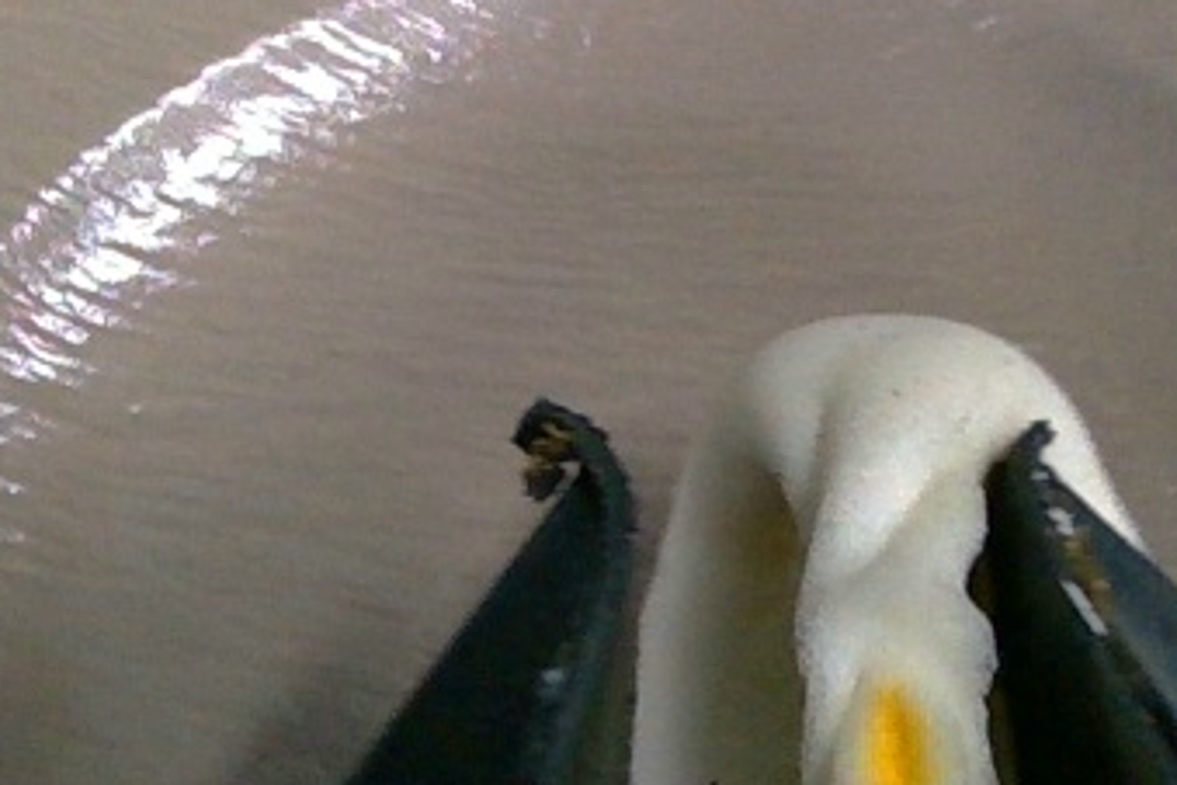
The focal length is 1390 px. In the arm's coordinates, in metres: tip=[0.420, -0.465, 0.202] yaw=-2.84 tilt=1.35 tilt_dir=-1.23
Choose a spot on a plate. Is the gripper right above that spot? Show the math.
Plate: at (39, 477)
Going straight down, the gripper lands at: (791, 502)
Gap right in the picture ≈ -0.085 m
Gap up in the picture ≈ 0.033 m
Picture right, in the arm's axes = (cos(yaw), sin(yaw)) = (cos(-2.84), sin(-2.84)) = (-0.955, -0.297)
Picture up, in the arm's axes = (-sin(yaw), cos(yaw)) = (0.297, -0.955)
Move = gap right × picture right + gap up × picture up = -0.085 × (-0.955, -0.297) + 0.033 × (0.297, -0.955) = (0.091, -0.006) m
New position = tip + move = (0.420, -0.465) + (0.091, -0.006) = (0.511, -0.471) m
Distance to move = √(0.091² + (-0.006)²) = 0.091 m
Lined up (within 0.02 m)? 0.091 ≥ 0.02, so no
